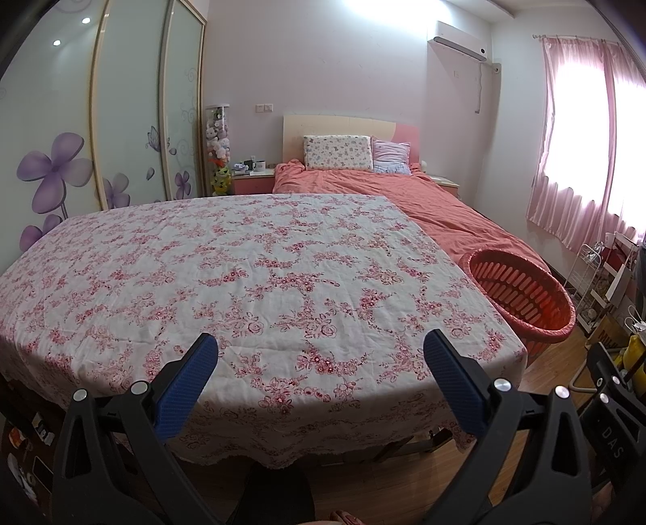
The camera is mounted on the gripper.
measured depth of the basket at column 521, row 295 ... 460 mm
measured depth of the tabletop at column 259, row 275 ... 339 mm
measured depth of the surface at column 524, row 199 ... 2112 mm
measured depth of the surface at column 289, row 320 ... 268 mm
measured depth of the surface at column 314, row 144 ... 2228 mm
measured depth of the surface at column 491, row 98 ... 2208 mm
